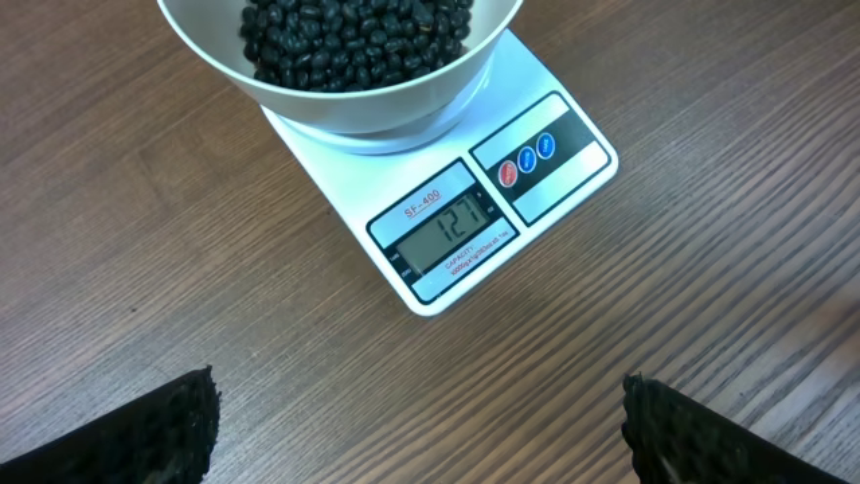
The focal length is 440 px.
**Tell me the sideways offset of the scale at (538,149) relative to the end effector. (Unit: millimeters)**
About 62 millimeters right, I think.

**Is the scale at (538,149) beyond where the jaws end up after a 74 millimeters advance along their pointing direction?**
Yep.

